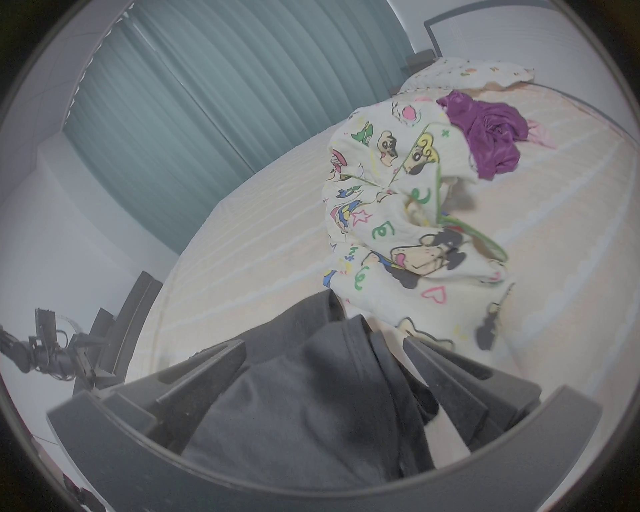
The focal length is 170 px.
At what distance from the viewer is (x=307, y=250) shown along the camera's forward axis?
0.818 feet

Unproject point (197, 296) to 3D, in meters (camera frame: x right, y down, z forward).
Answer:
(-0.299, 0.097, 0.362)

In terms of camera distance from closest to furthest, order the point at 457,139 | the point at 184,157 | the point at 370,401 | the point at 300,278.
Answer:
the point at 370,401 < the point at 457,139 < the point at 300,278 < the point at 184,157

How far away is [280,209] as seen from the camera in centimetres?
40.0

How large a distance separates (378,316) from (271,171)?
91.4 centimetres

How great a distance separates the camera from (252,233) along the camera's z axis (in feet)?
1.32

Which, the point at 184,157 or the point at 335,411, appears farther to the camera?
the point at 184,157

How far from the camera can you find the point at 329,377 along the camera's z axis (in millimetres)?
101

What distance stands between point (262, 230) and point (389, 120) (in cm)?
32.2

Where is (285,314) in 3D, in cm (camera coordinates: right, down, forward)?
(-3.6, 6.1, 17.3)

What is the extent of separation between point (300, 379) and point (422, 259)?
4.79 inches

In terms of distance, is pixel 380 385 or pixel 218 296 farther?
pixel 218 296

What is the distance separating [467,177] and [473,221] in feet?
0.18

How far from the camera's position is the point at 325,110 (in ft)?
3.59

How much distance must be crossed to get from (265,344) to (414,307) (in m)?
0.14

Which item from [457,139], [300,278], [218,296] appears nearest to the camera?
[457,139]

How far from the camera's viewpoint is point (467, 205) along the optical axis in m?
0.15

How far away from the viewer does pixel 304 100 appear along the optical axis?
1030 millimetres

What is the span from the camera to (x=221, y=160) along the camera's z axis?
4.241 feet

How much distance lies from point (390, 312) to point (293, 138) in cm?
153.4

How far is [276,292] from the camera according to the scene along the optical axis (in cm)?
22.7

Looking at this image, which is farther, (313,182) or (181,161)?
(181,161)

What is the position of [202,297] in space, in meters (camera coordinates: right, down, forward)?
(-0.270, 0.093, 0.345)
